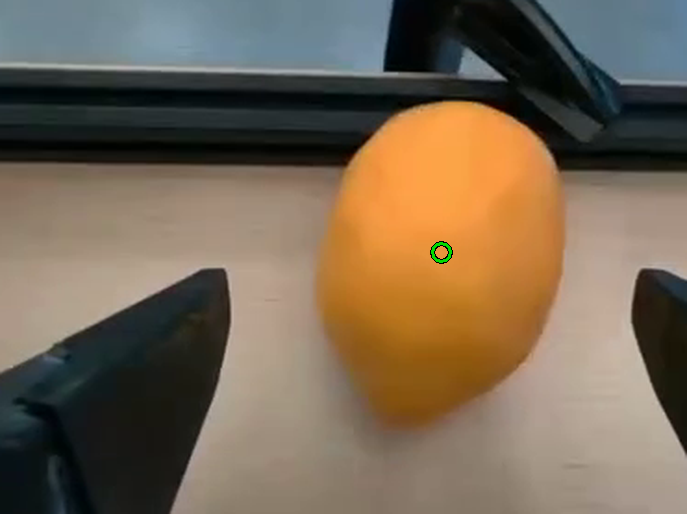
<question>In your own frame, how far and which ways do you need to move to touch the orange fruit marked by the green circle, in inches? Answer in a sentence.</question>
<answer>Seen from the gripper's frame, the fingertips reach the orange fruit marked by the green circle by moving 0.1 inches right, 0.0 inches up and 0.7 inches forward.</answer>
